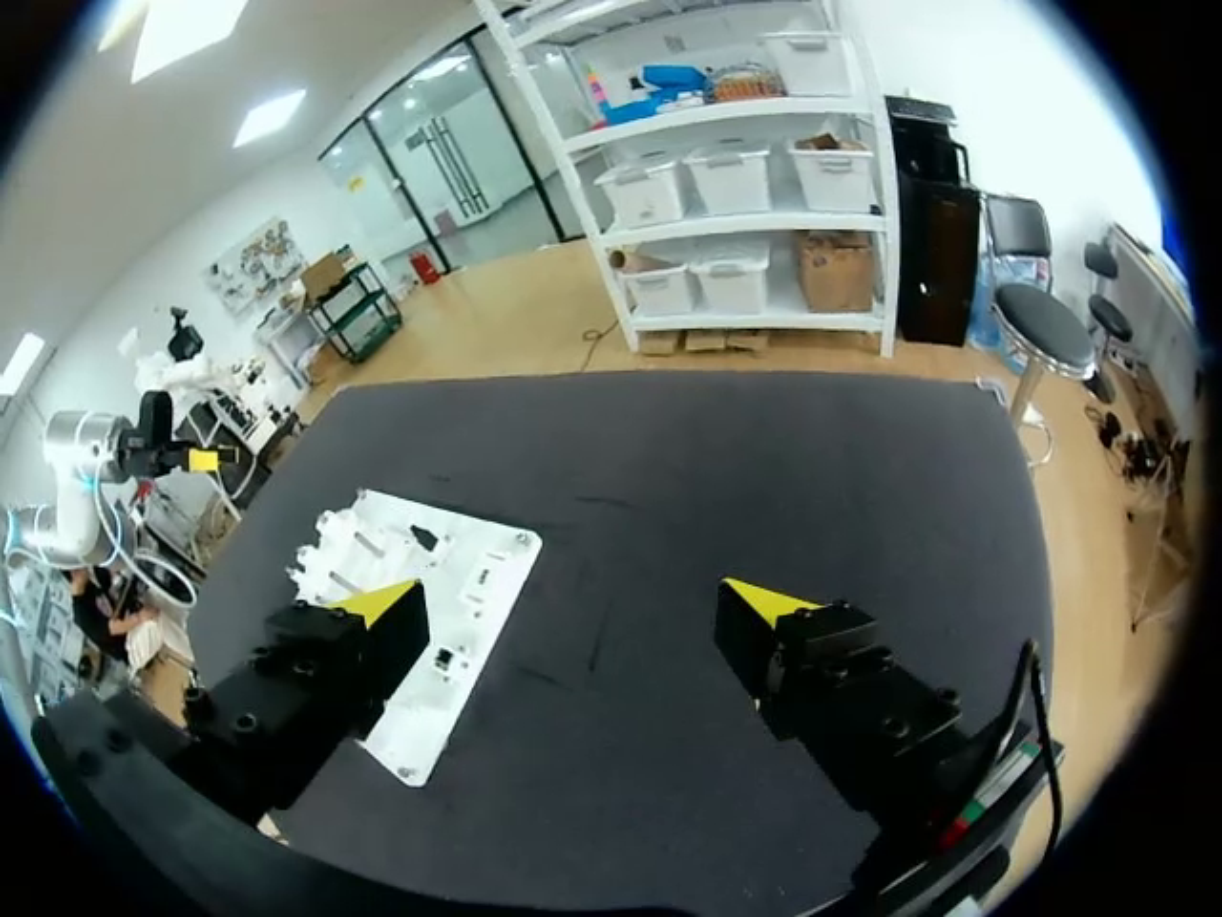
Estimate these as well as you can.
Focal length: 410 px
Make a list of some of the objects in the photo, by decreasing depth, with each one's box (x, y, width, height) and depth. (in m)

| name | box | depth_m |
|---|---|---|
| brown cardboard box | [300, 252, 46, 50] | 2.752 |
| brown cardboard box | [638, 331, 44, 24] | 1.617 |
| brown cardboard box | [685, 331, 41, 21] | 1.567 |
| white plastic bin | [622, 264, 73, 53] | 1.455 |
| brown cardboard box | [727, 331, 42, 22] | 1.438 |
| white plastic bin | [689, 239, 82, 76] | 1.278 |
| white plastic bin | [596, 153, 88, 74] | 1.163 |
| brown cardboard box | [794, 231, 80, 82] | 1.103 |
| white plastic bin | [684, 139, 87, 75] | 1.017 |
| white plastic bin | [787, 141, 89, 71] | 0.862 |
| white plastic board | [290, 491, 252, 296] | 0.348 |

